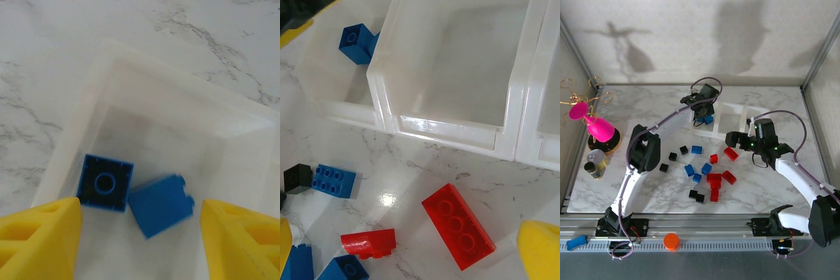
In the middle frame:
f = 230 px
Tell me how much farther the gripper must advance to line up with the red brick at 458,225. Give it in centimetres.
7.9 cm
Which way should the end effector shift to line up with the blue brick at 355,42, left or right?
left
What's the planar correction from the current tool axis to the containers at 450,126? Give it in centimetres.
3.8 cm right; 0.3 cm up
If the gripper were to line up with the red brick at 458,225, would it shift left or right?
right
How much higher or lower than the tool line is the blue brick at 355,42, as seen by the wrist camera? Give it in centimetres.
6.6 cm up
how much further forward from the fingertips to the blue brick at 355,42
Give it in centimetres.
24.3 cm
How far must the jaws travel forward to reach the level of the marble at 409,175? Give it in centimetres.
14.3 cm
